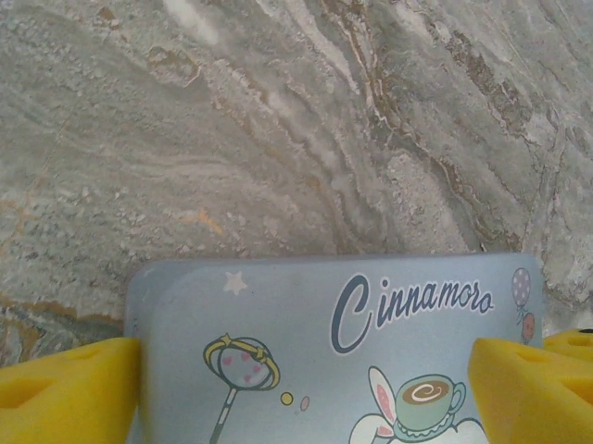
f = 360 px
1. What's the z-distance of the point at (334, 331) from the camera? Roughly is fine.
11 centimeters
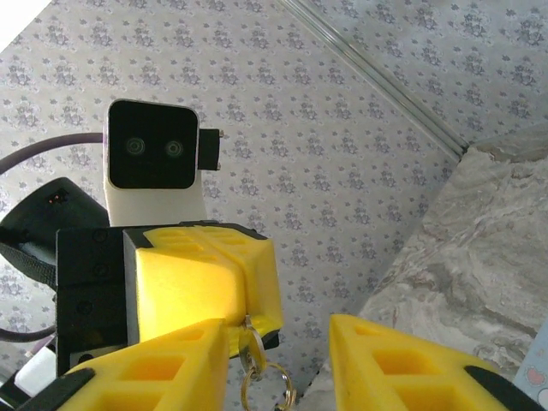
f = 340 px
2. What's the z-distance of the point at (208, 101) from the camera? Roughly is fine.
76 centimeters
